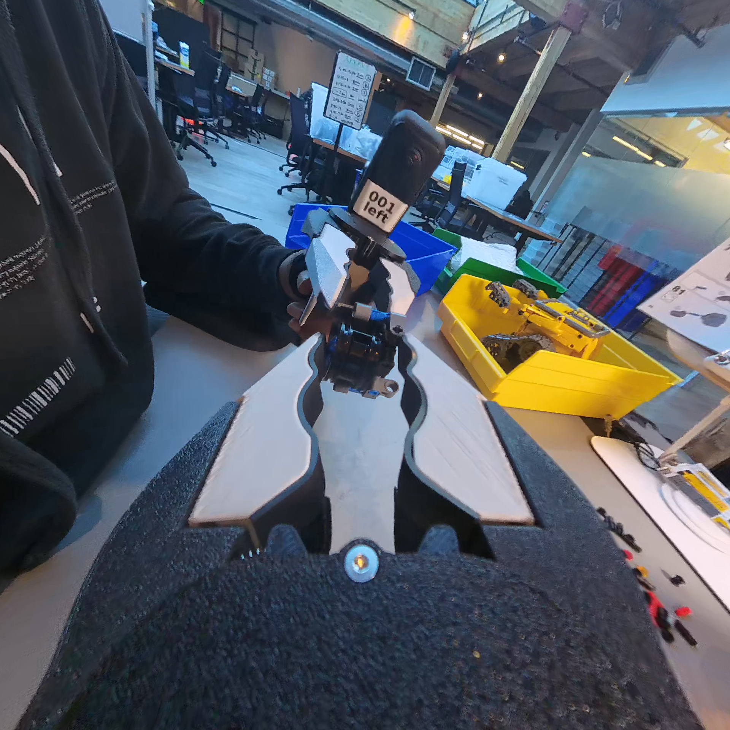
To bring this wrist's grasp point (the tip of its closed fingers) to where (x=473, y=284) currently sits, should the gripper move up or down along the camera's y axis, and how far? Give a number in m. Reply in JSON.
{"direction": "up", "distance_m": 0.120}

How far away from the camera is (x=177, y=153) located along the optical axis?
353.6cm

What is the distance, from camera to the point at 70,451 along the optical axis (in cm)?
18.0

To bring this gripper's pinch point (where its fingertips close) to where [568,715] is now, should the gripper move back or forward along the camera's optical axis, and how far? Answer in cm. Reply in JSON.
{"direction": "back", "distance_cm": 11.5}

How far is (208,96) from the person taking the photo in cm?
360.3

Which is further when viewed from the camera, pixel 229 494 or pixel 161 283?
pixel 161 283

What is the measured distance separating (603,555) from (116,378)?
27.0cm

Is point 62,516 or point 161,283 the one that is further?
point 161,283

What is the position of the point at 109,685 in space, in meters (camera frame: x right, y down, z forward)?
(-0.033, 0.041, 0.039)

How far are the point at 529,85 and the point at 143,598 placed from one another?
19.625ft

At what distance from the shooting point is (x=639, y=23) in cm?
391.1

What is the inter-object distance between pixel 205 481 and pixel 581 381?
46.1 centimetres

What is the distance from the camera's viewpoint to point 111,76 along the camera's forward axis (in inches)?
8.71

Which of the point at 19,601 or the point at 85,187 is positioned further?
the point at 85,187

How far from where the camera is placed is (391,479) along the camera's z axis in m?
0.269

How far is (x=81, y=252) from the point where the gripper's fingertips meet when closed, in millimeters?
174

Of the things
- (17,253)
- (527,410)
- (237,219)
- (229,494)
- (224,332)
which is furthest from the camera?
(237,219)

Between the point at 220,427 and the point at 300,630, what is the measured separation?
5.4cm

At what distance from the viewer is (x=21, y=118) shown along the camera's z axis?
144mm

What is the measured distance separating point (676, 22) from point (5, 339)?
632.6 centimetres

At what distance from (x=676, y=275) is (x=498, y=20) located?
487.8cm

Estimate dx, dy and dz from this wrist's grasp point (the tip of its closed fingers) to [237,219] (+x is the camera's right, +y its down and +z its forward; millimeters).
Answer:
(-1092, -1230, 2462)

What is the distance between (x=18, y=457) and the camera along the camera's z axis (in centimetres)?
13.4

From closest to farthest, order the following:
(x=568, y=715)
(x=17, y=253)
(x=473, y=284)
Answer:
(x=568, y=715)
(x=17, y=253)
(x=473, y=284)

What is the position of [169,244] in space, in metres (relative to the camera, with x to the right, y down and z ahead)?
(-0.202, -0.125, 0.316)

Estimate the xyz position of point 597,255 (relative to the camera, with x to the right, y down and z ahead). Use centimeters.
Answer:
(352.9, -165.9, 464.8)

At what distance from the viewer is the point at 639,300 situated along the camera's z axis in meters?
4.064
